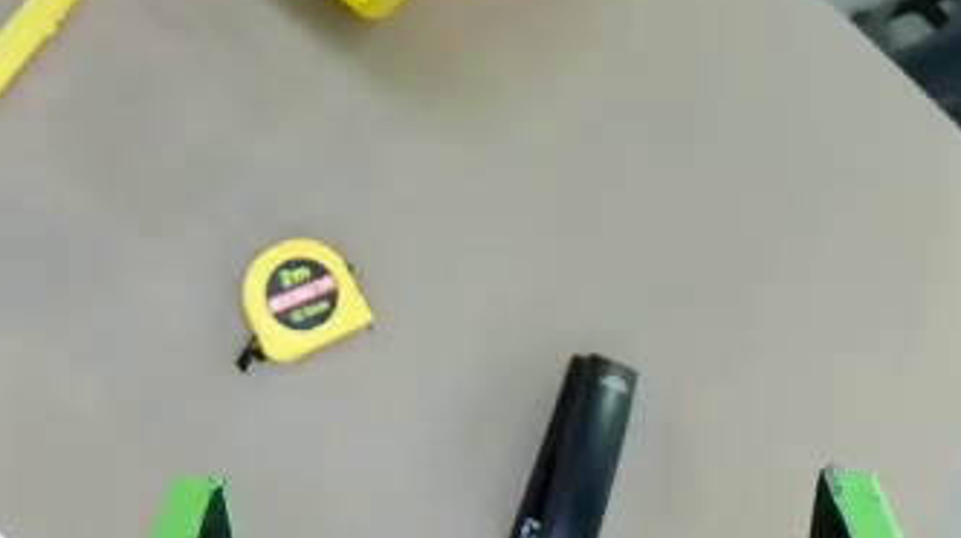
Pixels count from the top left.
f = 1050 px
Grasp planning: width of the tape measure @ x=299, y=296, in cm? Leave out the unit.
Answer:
5.9
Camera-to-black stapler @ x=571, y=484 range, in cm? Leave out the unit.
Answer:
53.5
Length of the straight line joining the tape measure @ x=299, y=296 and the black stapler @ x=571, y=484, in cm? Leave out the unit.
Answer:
17.3
